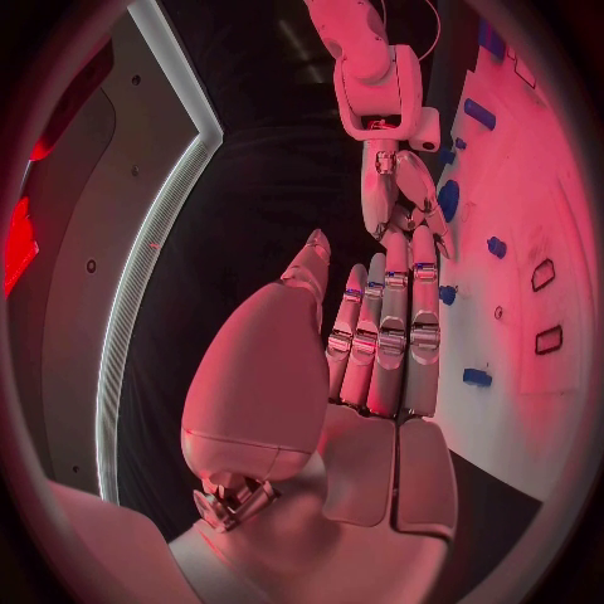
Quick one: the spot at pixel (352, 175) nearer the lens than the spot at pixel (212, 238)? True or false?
true
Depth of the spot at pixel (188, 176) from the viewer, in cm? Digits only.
120.2
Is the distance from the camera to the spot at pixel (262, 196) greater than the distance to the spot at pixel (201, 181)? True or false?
false
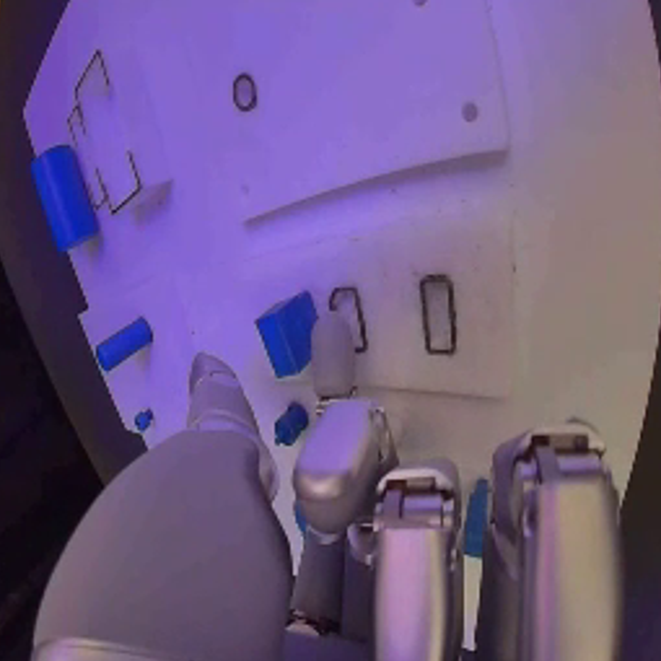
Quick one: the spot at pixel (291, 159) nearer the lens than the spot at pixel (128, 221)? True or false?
true
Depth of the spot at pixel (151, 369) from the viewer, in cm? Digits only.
23.3
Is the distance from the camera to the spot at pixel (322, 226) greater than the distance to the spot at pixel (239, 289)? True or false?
false
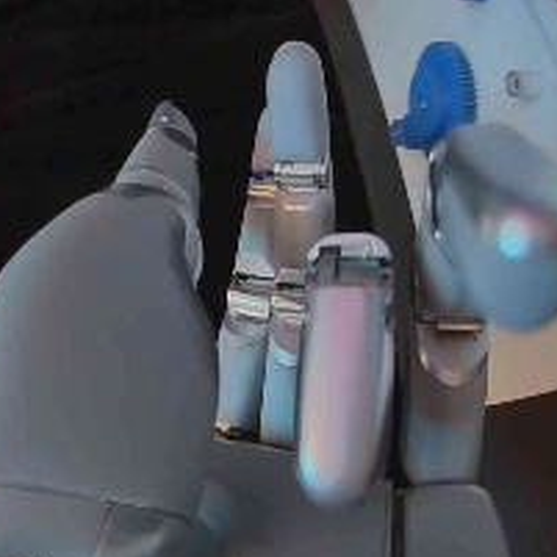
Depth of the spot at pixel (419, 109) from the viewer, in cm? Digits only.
22.8
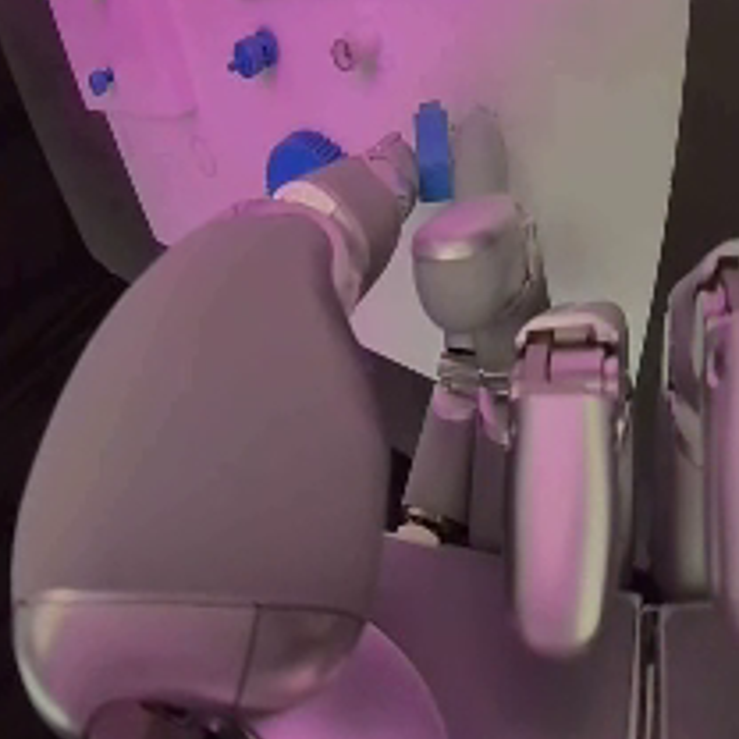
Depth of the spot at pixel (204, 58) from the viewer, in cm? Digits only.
21.2
